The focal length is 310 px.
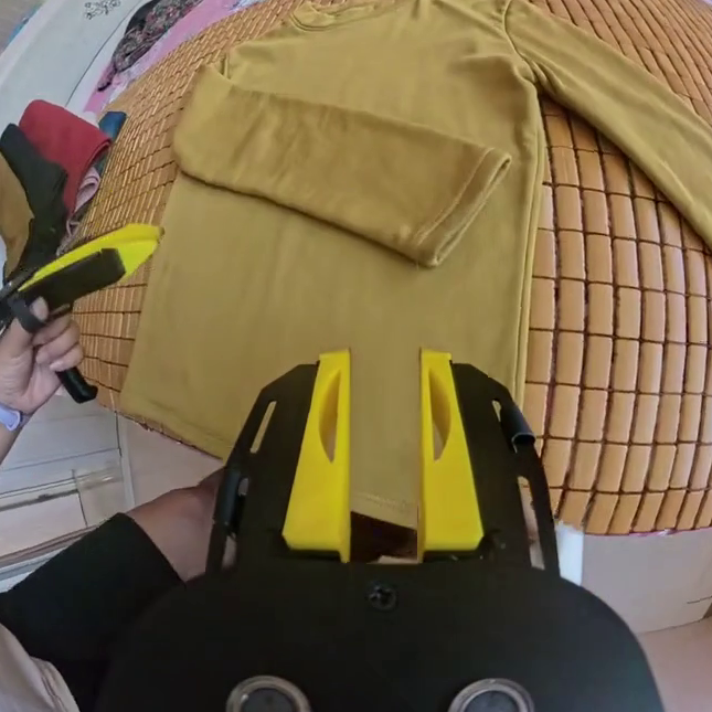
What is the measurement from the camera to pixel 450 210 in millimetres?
213

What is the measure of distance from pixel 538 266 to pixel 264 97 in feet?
1.218

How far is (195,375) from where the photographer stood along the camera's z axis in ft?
1.021

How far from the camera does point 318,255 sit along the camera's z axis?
0.259m

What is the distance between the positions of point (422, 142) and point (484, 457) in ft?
0.840

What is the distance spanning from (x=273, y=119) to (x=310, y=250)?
186 millimetres

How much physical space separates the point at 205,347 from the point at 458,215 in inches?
10.74

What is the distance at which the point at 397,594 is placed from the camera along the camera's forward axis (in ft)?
0.144

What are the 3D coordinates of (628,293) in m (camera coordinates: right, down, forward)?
(0.200, -0.046, 0.168)

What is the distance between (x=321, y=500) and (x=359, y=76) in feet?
1.222

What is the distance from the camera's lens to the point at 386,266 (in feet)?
0.778

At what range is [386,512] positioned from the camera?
0.730ft

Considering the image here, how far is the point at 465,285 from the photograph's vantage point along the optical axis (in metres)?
0.215

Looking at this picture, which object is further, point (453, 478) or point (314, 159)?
point (314, 159)

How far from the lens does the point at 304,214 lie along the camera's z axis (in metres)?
0.266

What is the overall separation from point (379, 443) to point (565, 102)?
33.5cm

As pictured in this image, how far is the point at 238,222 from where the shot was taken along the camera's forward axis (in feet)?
0.961

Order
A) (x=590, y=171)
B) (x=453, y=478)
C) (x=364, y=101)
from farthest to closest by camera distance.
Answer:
1. (x=364, y=101)
2. (x=590, y=171)
3. (x=453, y=478)

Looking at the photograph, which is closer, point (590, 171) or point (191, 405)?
point (590, 171)

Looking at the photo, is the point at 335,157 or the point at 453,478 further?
the point at 335,157

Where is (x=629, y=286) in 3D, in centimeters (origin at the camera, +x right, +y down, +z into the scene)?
(20.2, -5.1, 16.8)

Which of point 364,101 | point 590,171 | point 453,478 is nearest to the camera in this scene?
point 453,478

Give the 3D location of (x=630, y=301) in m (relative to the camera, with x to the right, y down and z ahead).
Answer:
(0.202, -0.039, 0.168)
